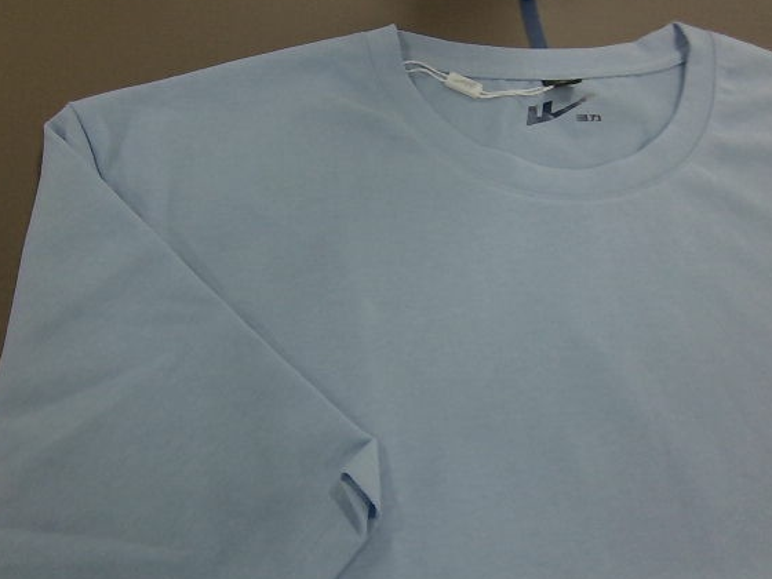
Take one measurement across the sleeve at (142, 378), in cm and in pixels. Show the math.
Physical size ~ 13.5 cm
Endpoints: (3, 349), (352, 422)
Size in the image = sqrt((352 - 3)**2 + (422 - 349)**2) = 357 px
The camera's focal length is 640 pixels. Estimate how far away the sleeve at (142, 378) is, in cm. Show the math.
Distance from the camera = focal length * physical size / size in the image = 640 * 13.5 / 357 = 24.2 cm
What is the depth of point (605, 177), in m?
0.32
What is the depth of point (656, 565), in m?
0.23
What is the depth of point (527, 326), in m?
0.27
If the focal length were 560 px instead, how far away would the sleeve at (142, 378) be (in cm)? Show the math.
Distance from the camera = focal length * physical size / size in the image = 560 * 13.5 / 357 = 21.2 cm
